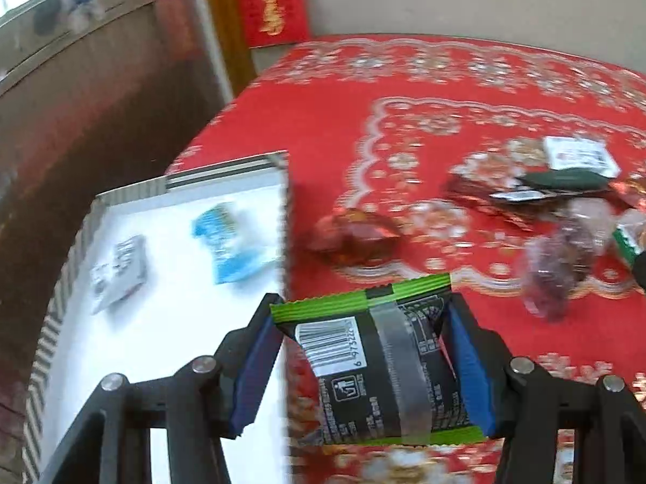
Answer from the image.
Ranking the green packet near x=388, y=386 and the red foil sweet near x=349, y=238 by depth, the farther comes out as the red foil sweet.
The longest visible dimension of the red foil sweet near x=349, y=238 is 6.4 cm.
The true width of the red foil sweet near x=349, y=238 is 4.1 cm.
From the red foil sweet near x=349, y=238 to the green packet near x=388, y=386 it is 14.6 cm.
